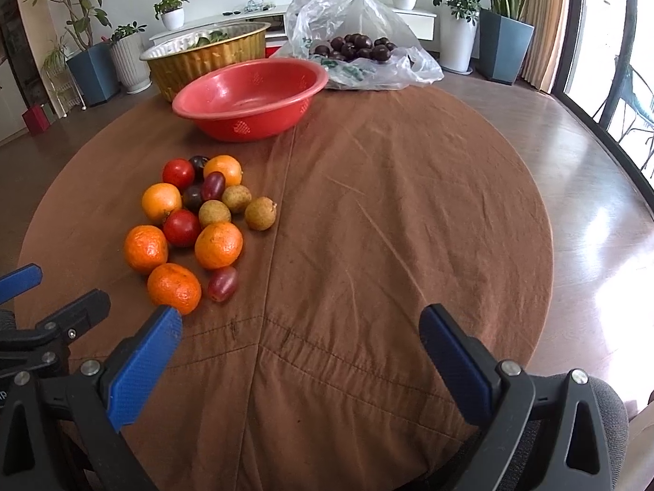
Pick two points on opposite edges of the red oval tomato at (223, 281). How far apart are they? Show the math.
Real size ≈ 2.8 cm
Edge pixels: (213, 301), (232, 266)
Size in the image = √((232 - 213)² + (301 - 266)²) = 40 px
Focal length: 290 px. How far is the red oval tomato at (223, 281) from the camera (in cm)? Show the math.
Distance = focal length · real size / size in the image = 290 · 2.8 / 40 = 20.3 cm
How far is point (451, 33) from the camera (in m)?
1.46
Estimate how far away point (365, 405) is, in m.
0.14
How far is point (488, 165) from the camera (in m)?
0.28
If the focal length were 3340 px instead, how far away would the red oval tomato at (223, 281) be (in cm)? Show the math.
Distance = focal length · real size / size in the image = 3340 · 2.8 / 40 = 233.8 cm
